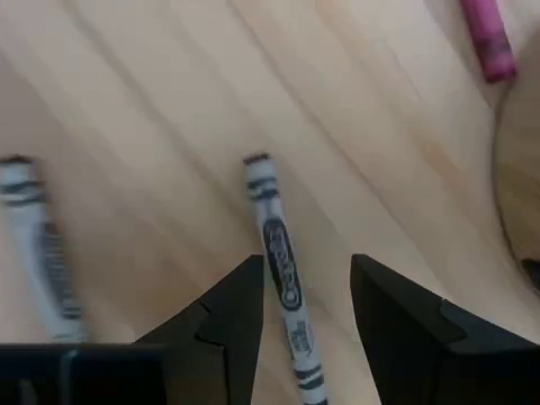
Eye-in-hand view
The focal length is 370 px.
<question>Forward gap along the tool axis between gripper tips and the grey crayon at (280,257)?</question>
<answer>Roughly 0.005 m ahead of the tips.</answer>
